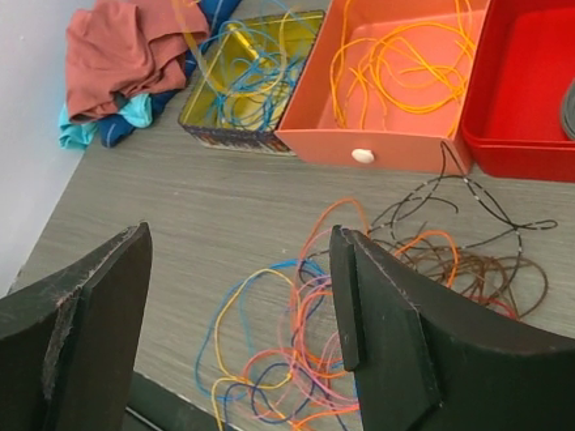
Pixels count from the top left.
i need the depth for the spot at (x=301, y=328)
(Unit: inches) A rough figure will do. Spell it out.
Nineteen inches.
What is the direct line distance between the spot at (x=298, y=419) and the spot at (x=37, y=17) in inches? A rough figure will do. Spell it out.
Thirty inches.
camera to the spot at (x=148, y=110) distance pls
(Unit: inches) A rough figure will do. Spell it out.
Twenty-nine inches.
How far away from the viewer does the spot at (x=37, y=17) sit in inches? A rough figure will do. Spell it out.
Thirty-two inches.
